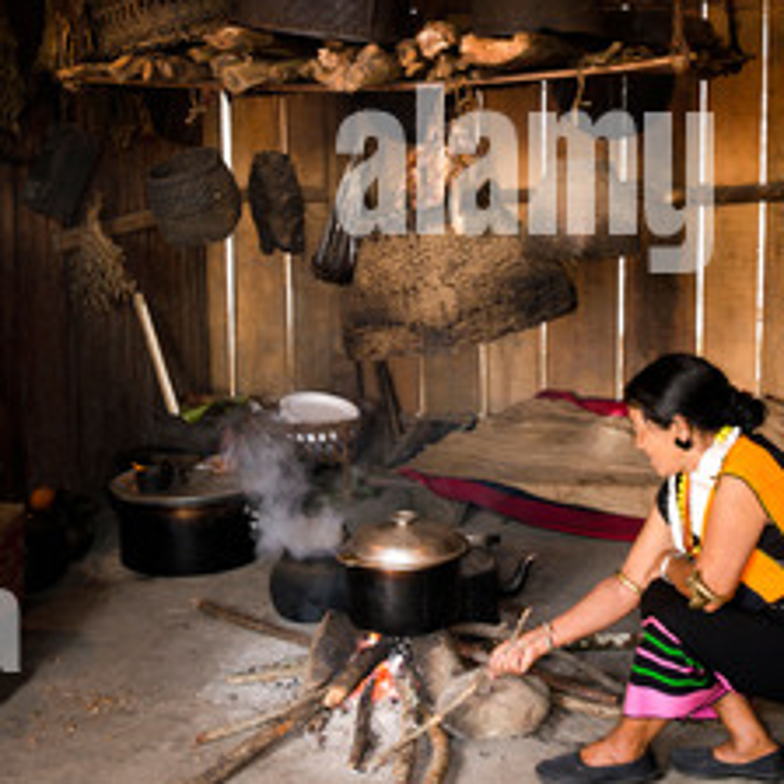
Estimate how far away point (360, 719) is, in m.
4.170
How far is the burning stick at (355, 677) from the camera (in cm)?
441.4
